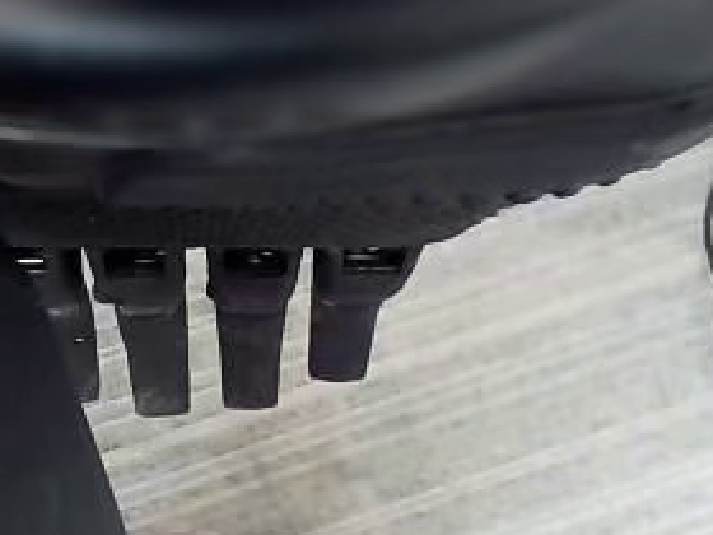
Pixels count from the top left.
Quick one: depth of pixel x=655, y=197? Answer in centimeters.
Approx. 73.0 cm
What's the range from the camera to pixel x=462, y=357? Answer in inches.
Approx. 26.3 in
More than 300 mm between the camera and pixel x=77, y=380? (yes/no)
No
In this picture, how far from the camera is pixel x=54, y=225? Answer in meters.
Approx. 0.086 m
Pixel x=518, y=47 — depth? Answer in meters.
Approx. 0.065 m
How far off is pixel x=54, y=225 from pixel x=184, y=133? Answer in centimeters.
Approx. 3.2 cm
